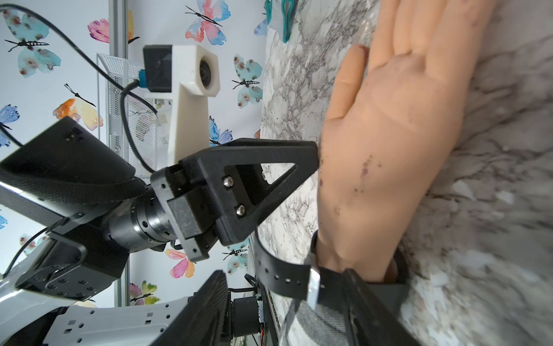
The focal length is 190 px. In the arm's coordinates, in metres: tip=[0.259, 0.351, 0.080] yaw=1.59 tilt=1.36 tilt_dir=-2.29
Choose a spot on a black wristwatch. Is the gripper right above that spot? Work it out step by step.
Black wristwatch: at (308, 282)
Where the gripper would land: (328, 278)
Offset right in the picture ≈ -0.008 m
Offset up in the picture ≈ -0.004 m
Picture right, in the arm's axes = (cos(yaw), sin(yaw)) = (cos(1.59), sin(1.59)) = (-0.019, 1.000)
Picture up, in the arm's axes = (-sin(yaw), cos(yaw)) = (-1.000, -0.019)
Move = offset right × picture right + offset up × picture up = -0.008 × (-0.019, 1.000) + (-0.004) × (-1.000, -0.019) = (0.004, -0.008) m
Goal = tip + move = (0.259, 0.351) + (0.004, -0.008) = (0.263, 0.343) m
Length of the move = √(0.004² + (-0.008)²) = 0.009 m
Lined up (within 0.02 m)? 0.009 < 0.02, so yes
